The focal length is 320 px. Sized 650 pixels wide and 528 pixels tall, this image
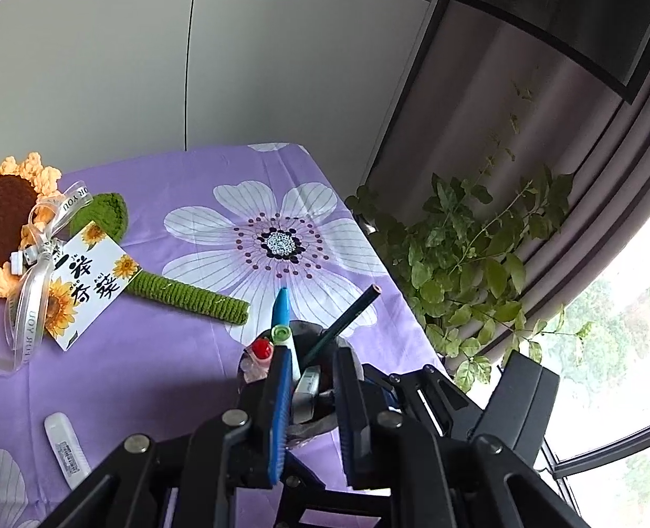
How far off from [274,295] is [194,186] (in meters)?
0.193

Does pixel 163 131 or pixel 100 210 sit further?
pixel 163 131

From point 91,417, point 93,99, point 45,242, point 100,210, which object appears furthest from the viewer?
point 93,99

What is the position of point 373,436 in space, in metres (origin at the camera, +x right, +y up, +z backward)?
(0.012, -0.043, -0.071)

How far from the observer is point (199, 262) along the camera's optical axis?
1.046 ft

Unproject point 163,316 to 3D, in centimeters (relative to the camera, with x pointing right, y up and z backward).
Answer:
(-15.0, -4.8, -27.1)

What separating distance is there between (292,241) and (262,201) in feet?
0.242

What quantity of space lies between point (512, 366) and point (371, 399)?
0.070 meters

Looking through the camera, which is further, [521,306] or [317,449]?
[521,306]

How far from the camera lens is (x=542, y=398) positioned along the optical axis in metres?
0.098

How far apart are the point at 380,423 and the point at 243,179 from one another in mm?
400

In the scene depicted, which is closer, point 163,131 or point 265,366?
point 265,366

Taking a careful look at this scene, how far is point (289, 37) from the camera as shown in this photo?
528mm

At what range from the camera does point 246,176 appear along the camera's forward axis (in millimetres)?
424

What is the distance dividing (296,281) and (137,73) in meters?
0.499

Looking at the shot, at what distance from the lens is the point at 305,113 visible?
70.2 cm

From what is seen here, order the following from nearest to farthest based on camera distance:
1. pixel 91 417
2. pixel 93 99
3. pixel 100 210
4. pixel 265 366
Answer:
pixel 265 366
pixel 91 417
pixel 100 210
pixel 93 99

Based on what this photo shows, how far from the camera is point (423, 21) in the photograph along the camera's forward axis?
58.9 centimetres

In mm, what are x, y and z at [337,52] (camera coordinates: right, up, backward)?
(30, 466, -598)

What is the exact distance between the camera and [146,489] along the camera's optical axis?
1.90 inches

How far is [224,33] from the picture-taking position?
466mm

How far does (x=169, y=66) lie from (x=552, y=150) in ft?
2.507

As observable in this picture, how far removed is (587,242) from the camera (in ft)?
1.582
